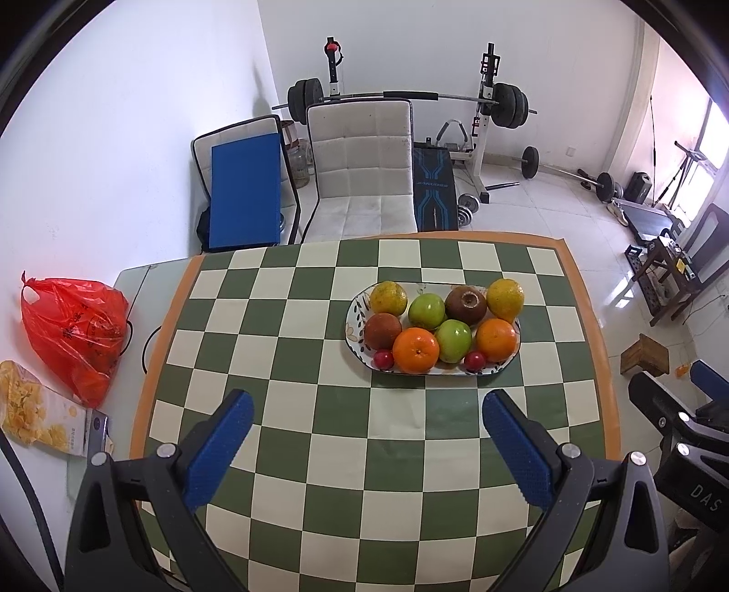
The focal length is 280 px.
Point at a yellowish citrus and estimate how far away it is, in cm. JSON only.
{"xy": [389, 298], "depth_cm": 41.3}
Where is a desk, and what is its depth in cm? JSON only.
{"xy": [318, 436], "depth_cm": 37.1}
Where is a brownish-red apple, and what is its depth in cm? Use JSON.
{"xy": [465, 305], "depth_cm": 39.8}
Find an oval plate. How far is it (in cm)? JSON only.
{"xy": [356, 314], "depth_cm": 45.0}
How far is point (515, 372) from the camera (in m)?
0.397
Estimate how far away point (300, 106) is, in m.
1.328
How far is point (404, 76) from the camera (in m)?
1.474
